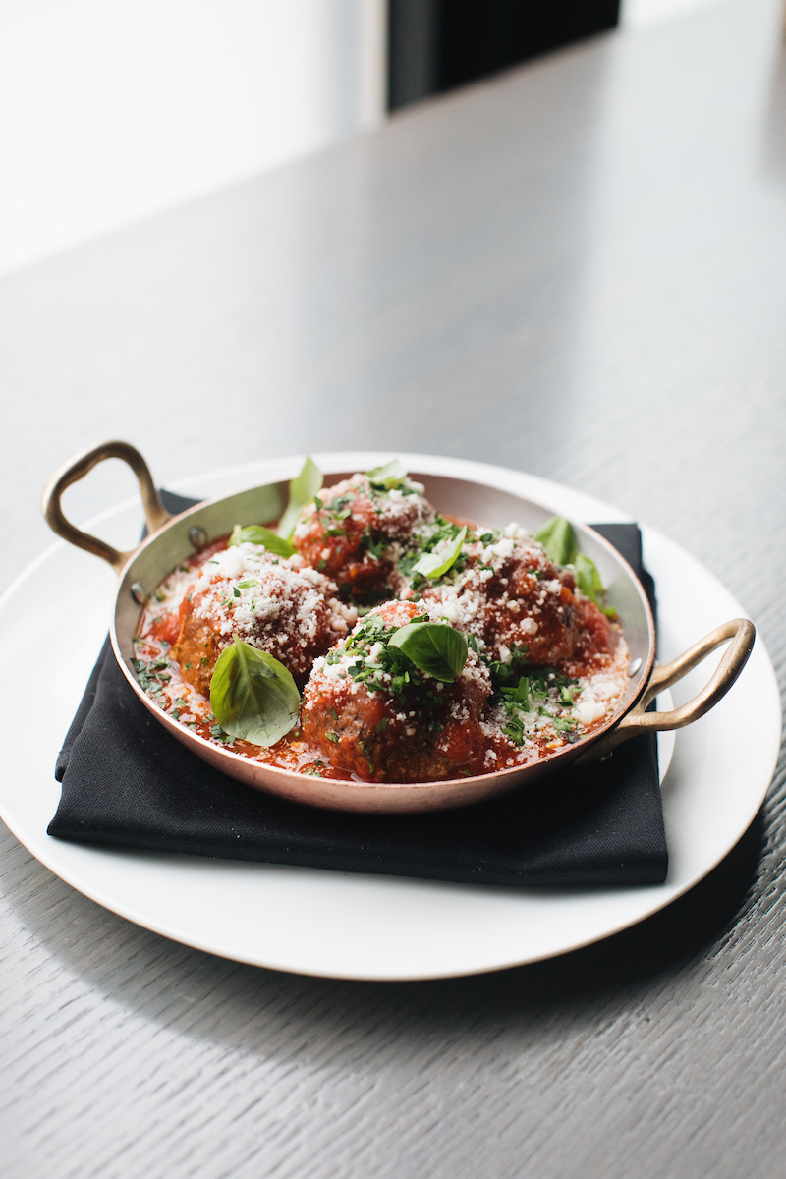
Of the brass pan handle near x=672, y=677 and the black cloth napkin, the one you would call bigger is the black cloth napkin.
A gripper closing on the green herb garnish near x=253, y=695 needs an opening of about 3 cm.
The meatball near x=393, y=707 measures 6 cm across.
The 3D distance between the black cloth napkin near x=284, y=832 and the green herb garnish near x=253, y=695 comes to 5 cm.
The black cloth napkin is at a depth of 47 cm.
